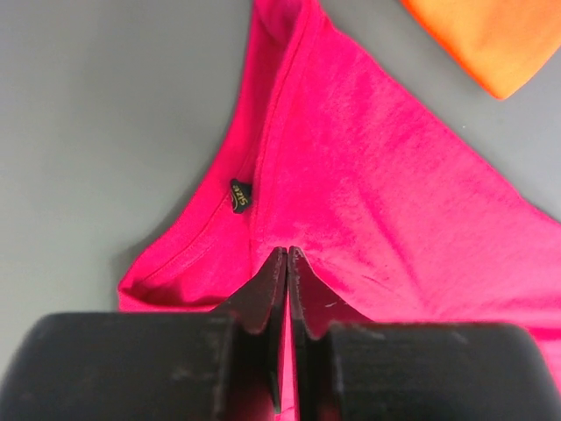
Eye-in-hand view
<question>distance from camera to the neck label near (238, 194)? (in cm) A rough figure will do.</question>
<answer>16 cm</answer>
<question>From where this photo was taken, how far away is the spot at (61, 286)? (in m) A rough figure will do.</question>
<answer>0.18 m</answer>
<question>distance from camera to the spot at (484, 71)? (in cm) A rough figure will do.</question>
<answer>15 cm</answer>
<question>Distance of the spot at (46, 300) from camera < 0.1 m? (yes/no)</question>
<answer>No</answer>
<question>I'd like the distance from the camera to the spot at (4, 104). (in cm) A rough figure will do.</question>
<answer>13 cm</answer>
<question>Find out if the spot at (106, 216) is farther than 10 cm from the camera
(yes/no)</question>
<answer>Yes</answer>
